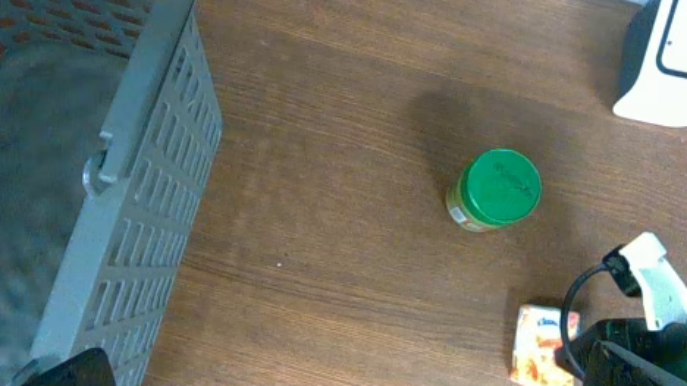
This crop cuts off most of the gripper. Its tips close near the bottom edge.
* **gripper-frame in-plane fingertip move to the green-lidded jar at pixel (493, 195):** Right by 12.3 centimeters and down by 10.6 centimeters
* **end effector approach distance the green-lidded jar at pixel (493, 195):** 31.0 centimeters
